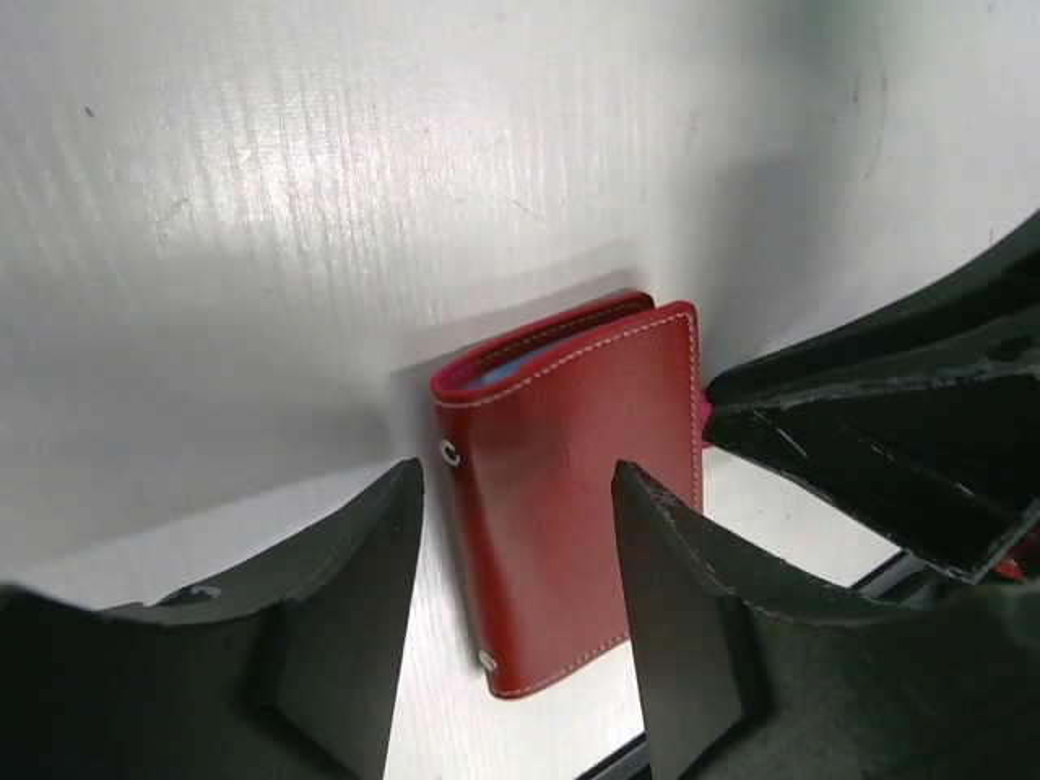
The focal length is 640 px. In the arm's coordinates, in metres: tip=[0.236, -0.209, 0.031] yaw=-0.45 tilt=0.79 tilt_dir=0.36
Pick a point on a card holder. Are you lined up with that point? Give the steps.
Card holder: pixel (569, 489)
Going straight down, the gripper lands at: (503, 463)
Gap right in the image ≈ 0.021 m
Gap up in the image ≈ -0.013 m
Image right, in the arm's axes = (cos(yaw), sin(yaw)) = (cos(-0.45), sin(-0.45)) = (0.900, -0.435)
Image up, in the arm's axes = (-sin(yaw), cos(yaw)) = (0.435, 0.900)
Move = gap right * image right + gap up * image up = 0.021 * (0.900, -0.435) + (-0.013) * (0.435, 0.900) = (0.013, -0.021) m
Target = tip + move = (0.236, -0.209) + (0.013, -0.021) = (0.249, -0.230) m
Distance to move = sqrt(0.013^2 + (-0.021)^2) = 0.025 m
Lined up (within 0.02 m)? 0.025 >= 0.02, so no
